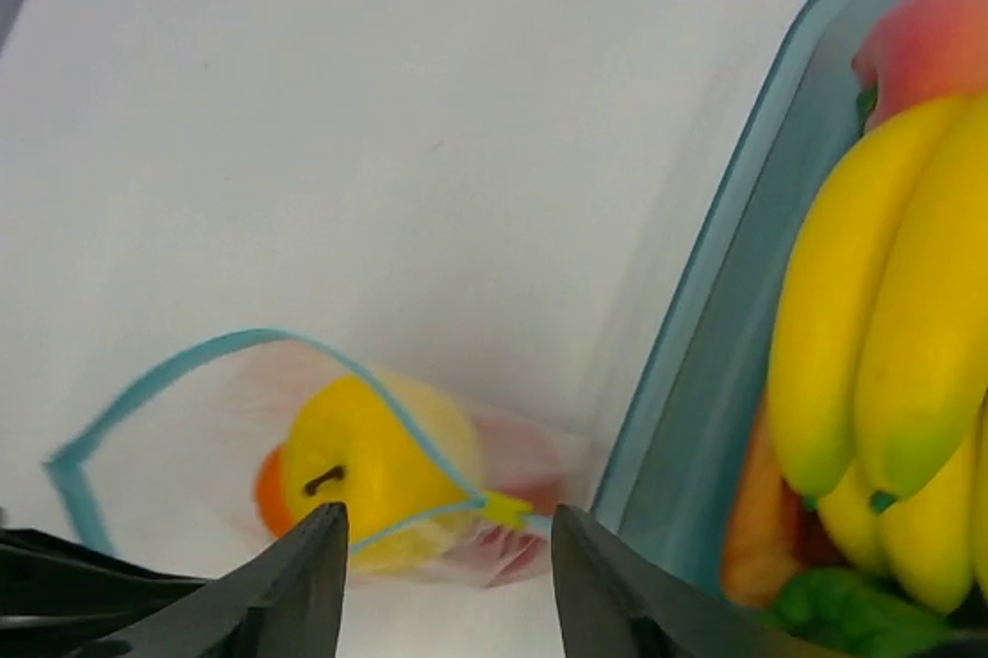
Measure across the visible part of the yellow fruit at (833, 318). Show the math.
Real size ≈ 13.2 cm
Edges: (784, 472), (898, 116)
Size in pixels = √((898 - 784)² + (472 - 116)²) = 374 px
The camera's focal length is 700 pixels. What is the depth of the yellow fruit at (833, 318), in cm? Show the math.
Depth = focal length · real size / size in pixels = 700 · 13.2 / 374 = 24.7 cm
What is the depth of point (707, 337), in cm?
34.9
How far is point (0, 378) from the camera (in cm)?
53.5
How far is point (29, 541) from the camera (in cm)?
23.2
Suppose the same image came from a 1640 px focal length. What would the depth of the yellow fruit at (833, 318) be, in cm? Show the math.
Depth = focal length · real size / size in pixels = 1640 · 13.2 / 374 = 57.9 cm
